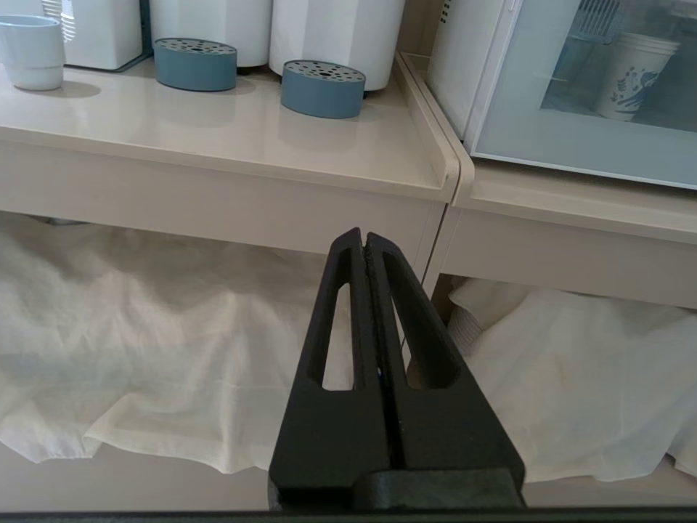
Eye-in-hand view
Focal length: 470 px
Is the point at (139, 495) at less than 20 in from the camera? No.
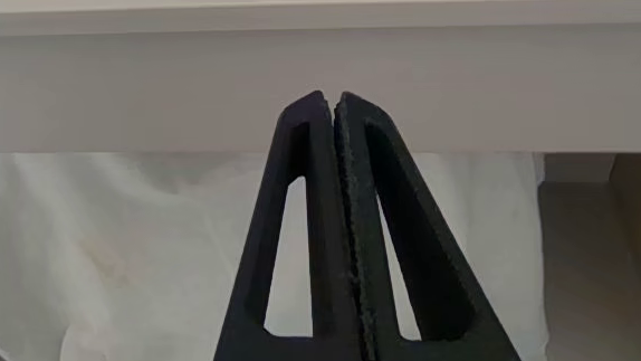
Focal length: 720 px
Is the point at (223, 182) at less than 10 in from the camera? No.
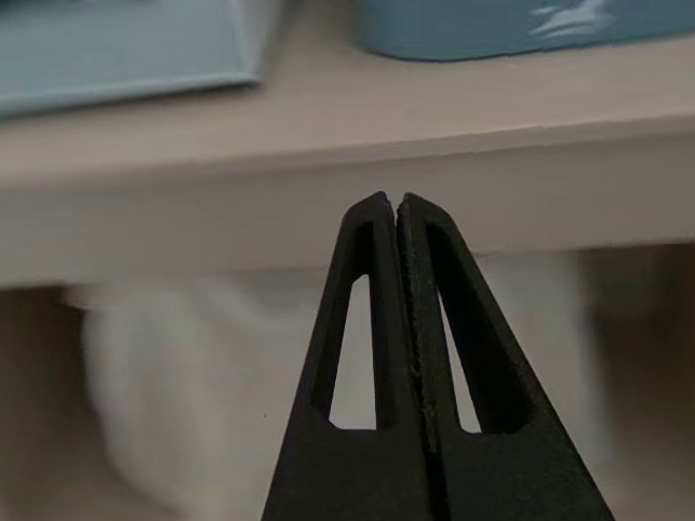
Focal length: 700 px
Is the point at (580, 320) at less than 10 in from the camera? No.
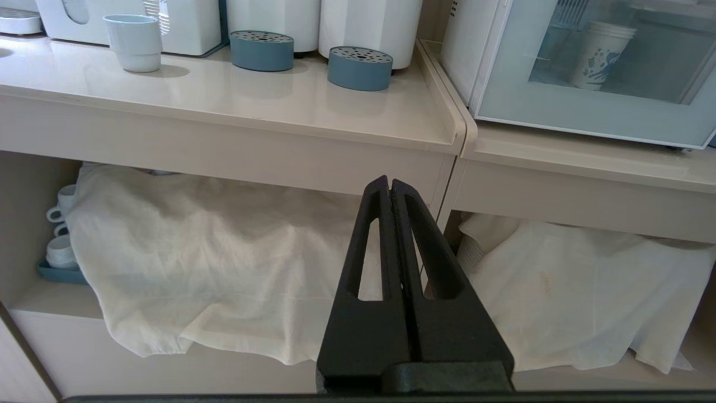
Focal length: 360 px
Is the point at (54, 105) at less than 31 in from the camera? Yes.
